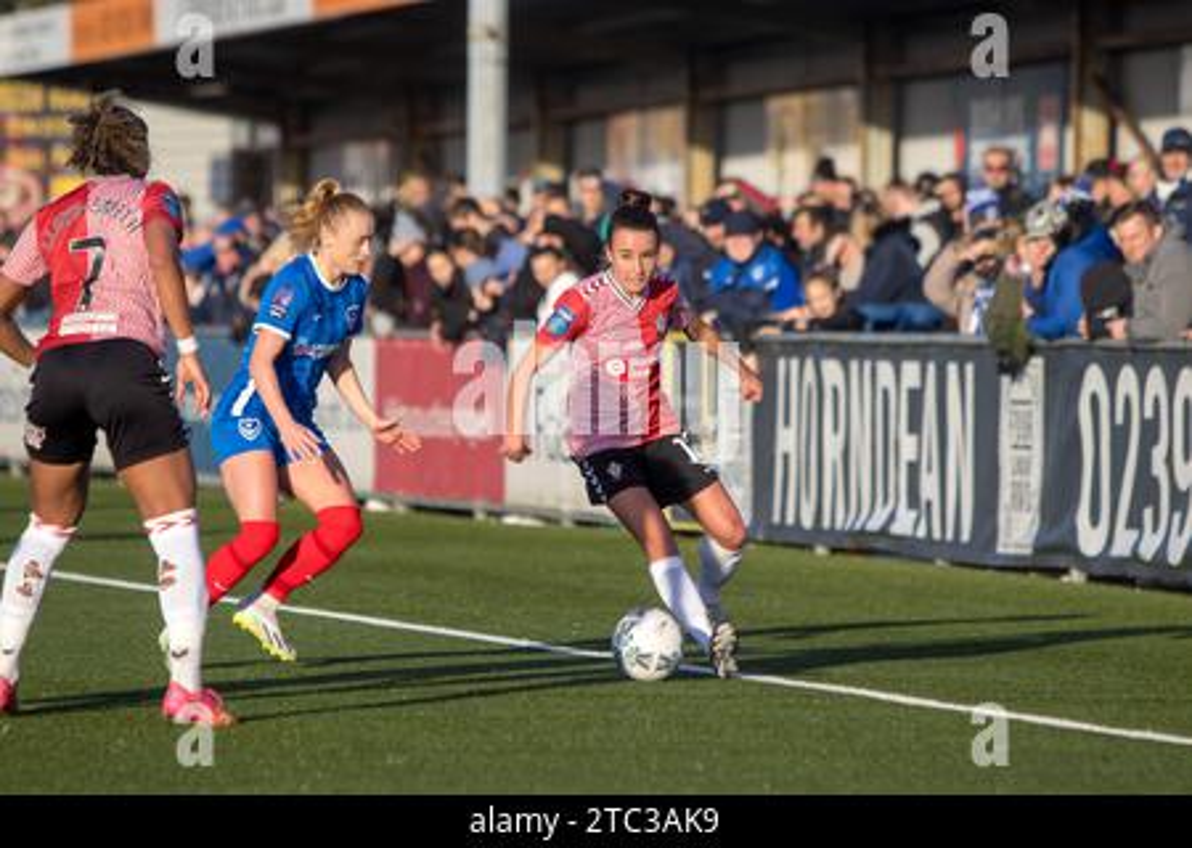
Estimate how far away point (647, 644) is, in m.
11.47
